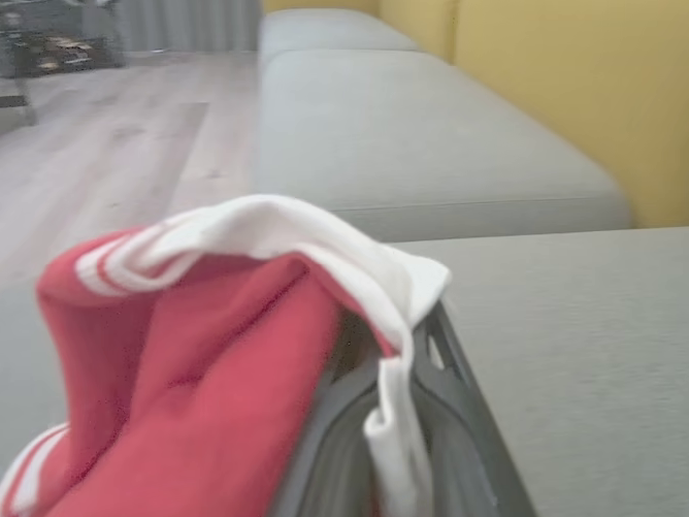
Q: How far does the camera sit from the yellow backrest located at (663, 74) in inches? Digits only.
A: 27.3
Q: How far does the camera sit from point (241, 5) in inches? Digits only.
A: 135.8
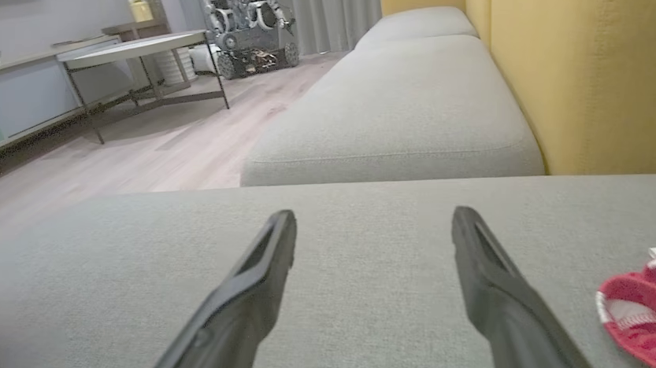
Q: How far does the camera sit from point (36, 204) in inches? Digits only.
A: 65.6
Q: How far does the camera sit from point (15, 264) in inches? Digits only.
A: 19.3
